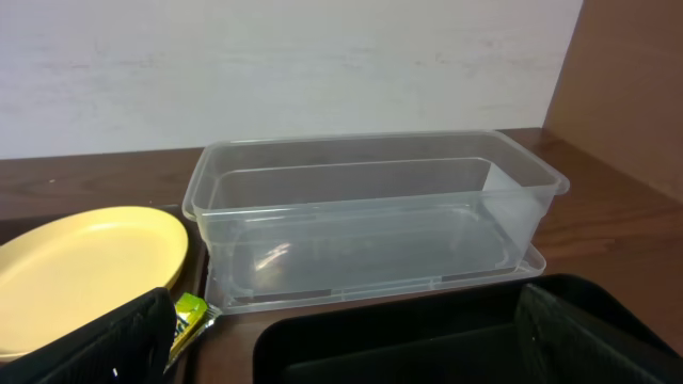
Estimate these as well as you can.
Is the plate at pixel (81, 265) rightward of where the gripper currently is?
=> nope
Would moving the gripper 300 mm in its pointing direction leave it still before the plate?
=> nope
